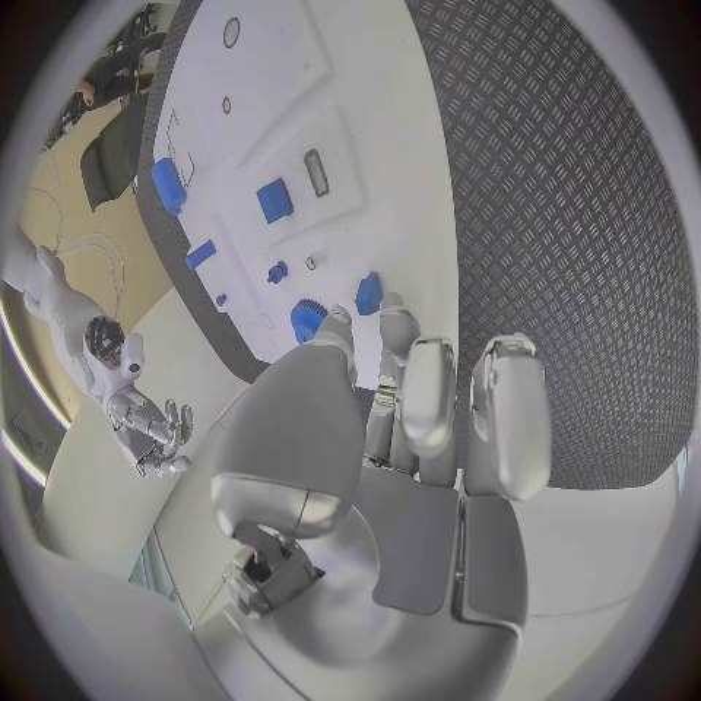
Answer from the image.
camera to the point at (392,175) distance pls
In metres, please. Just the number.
0.093
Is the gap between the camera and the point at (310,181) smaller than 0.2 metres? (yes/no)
yes
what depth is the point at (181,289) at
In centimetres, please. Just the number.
41.0
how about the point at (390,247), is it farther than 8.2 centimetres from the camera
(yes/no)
yes
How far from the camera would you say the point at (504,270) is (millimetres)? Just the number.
97
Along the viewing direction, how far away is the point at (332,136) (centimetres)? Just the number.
8.6
